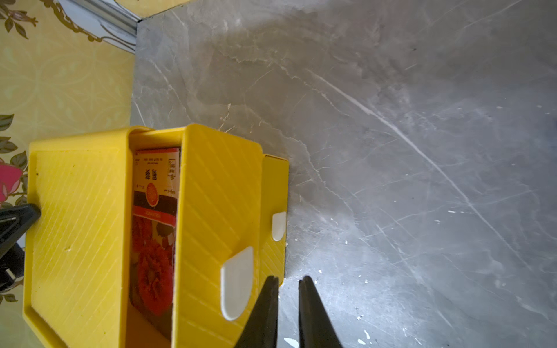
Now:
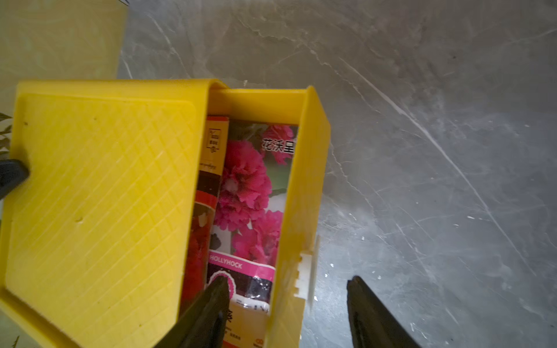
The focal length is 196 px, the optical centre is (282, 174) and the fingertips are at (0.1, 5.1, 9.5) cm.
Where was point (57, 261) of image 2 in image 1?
[57, 281]
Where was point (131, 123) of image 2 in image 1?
[92, 167]
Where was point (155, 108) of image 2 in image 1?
[104, 154]
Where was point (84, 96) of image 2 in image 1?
[66, 148]
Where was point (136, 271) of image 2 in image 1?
[101, 287]
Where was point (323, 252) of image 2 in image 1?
[311, 258]
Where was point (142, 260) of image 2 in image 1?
[103, 279]
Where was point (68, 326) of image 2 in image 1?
[66, 336]
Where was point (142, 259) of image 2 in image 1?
[104, 278]
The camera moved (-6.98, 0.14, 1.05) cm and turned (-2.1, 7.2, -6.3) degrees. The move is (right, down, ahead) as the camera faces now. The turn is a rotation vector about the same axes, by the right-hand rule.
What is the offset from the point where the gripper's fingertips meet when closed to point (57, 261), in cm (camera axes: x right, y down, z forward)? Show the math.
In image 1: (57, 281)
Lens distortion: small
Corrected for the turn = (57, 281) rotated by (2.1, -7.2, 6.3) degrees = (-17, 260)
Parallax in x = -17 - 57 = -74 px
Pixels from centre = -17 - 282 = -299 px
Depth = (focal length × move right - pixels from centre × move ahead) / parallax = (196 × (-6.98) - (-299) × 1.05) / (-74) = (-1368.08 - (-313.95)) / (-74) = -1054.13 / (-74) = 14.2 cm
Right of the camera ≈ -16.4 cm
Down from the camera ≈ 5.9 cm
Offset = (right, down, depth) - fingertips = (-16.4, 5.9, 14.2) - (0.1, 5.1, 9.5) = (-16.5, 0.8, 4.7) cm
If I closed now, would that point be between the fingertips? no
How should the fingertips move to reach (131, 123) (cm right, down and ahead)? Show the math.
In image 1: (92, 167)
Lens distortion: small
Corrected for the turn = (92, 167) rotated by (2.1, -7.2, 6.3) degrees = (39, 133)
Parallax in x = 39 - 131 = -92 px
Pixels from centre = 39 - 282 = -243 px
Depth = (focal length × move right - pixels from centre × move ahead) / parallax = (196 × (-6.98) - (-243) × 1.05) / (-92) = (-1368.08 - (-255.15)) / (-92) = -1112.93 / (-92) = 12.1 cm
Right of the camera ≈ -9.4 cm
Down from the camera ≈ -3.0 cm
Offset = (right, down, depth) - fingertips = (-9.4, -3.0, 12.1) - (0.1, 5.1, 9.5) = (-9.5, -8.1, 2.6) cm
If I closed now, would that point be between the fingertips? no
